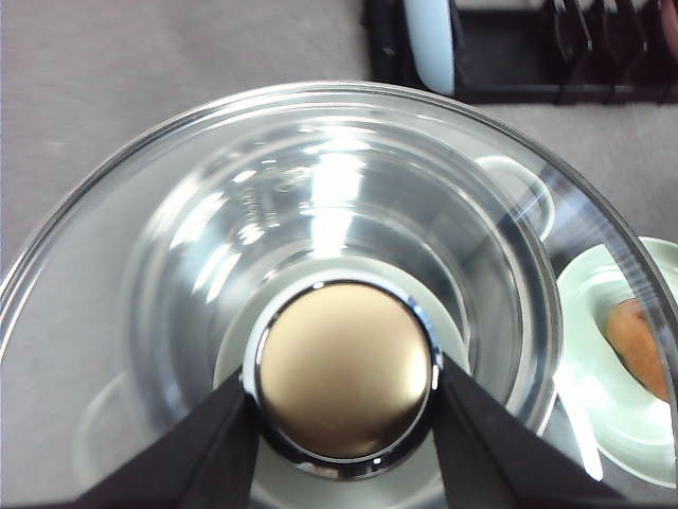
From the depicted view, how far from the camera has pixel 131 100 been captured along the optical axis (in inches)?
18.22

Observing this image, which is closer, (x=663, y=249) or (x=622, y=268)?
(x=622, y=268)

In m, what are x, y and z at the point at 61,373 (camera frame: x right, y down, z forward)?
(-0.214, 0.089, 0.357)

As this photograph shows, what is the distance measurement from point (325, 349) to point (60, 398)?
1.080 ft

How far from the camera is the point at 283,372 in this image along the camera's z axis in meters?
0.10

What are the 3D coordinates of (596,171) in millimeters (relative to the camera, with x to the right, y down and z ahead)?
(245, -83, 486)

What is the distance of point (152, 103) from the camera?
1.522 feet

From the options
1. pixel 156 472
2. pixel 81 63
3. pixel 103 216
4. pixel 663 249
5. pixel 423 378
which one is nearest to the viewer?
pixel 156 472

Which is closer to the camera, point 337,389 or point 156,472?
point 156,472

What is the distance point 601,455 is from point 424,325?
1.189ft

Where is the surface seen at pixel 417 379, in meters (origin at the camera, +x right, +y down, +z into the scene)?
(0.014, 0.027, 0.104)

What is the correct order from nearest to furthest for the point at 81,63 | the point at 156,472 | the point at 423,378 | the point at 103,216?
the point at 156,472 → the point at 423,378 → the point at 103,216 → the point at 81,63

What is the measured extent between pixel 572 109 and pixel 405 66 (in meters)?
0.20

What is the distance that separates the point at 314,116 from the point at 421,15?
9.40 inches

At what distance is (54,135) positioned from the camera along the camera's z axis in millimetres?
442

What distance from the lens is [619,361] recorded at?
41.7 cm

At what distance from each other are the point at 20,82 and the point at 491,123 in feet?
1.55

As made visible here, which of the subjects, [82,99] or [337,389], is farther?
[82,99]

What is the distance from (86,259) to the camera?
0.576ft

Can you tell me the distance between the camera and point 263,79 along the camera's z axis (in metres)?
0.49

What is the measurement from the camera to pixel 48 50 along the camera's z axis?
0.48 m

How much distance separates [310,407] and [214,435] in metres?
0.02

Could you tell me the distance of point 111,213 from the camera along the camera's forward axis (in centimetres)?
17.6
